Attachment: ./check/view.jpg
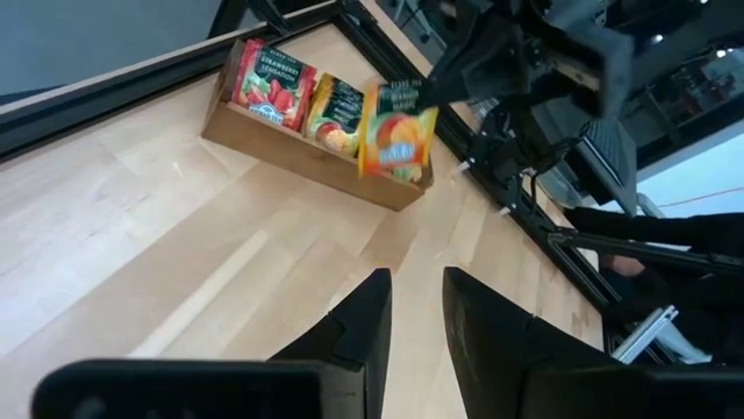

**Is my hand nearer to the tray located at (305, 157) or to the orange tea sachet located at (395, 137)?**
The orange tea sachet

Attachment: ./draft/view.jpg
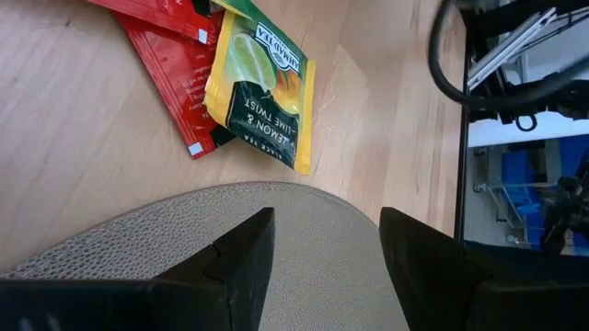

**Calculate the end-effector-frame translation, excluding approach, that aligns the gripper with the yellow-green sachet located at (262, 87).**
Left 2.6 cm, then up 4.4 cm

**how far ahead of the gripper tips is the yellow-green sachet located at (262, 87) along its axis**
4.6 cm

